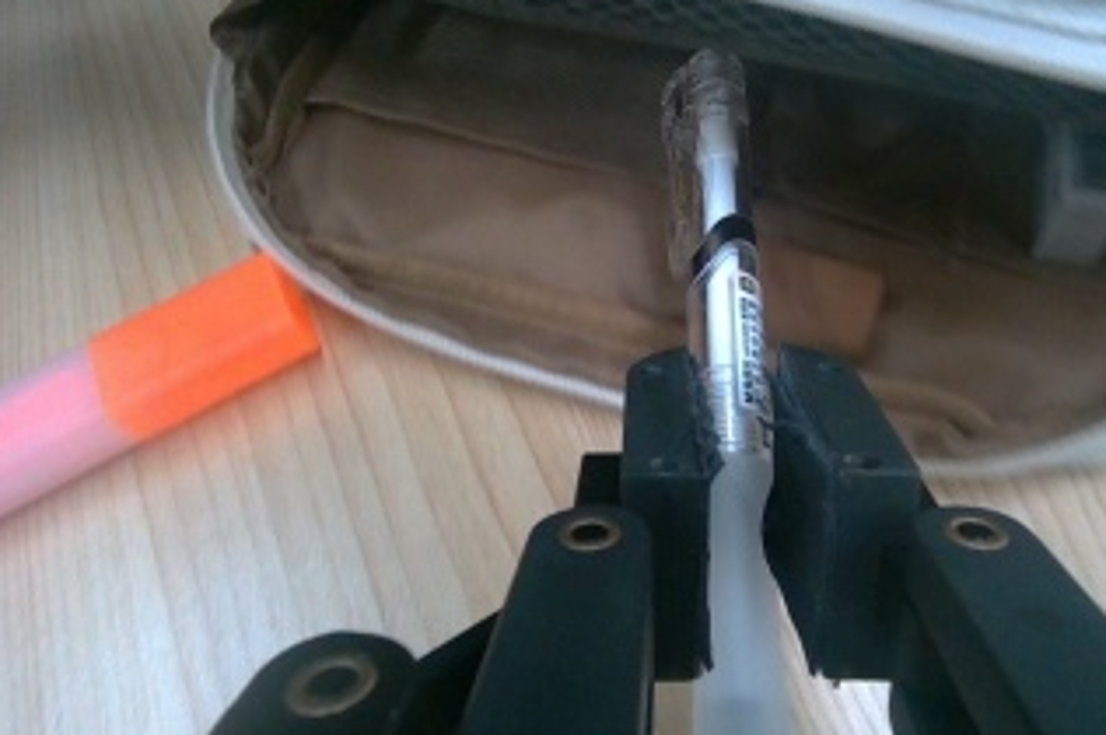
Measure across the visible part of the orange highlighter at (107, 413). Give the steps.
Real size: about 2.2 cm
Edges: (74, 351), (125, 447)
Size in the image = sqrt((125 - 74)^2 + (447 - 351)^2) = 109 px
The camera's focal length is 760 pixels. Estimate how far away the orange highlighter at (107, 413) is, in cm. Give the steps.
Distance from the camera = focal length * real size / size in the image = 760 * 2.2 / 109 = 15.3 cm
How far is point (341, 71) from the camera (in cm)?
18.4
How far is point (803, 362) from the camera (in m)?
0.093
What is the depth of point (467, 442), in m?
0.152
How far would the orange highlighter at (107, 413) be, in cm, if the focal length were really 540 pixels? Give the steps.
Distance from the camera = focal length * real size / size in the image = 540 * 2.2 / 109 = 10.9 cm
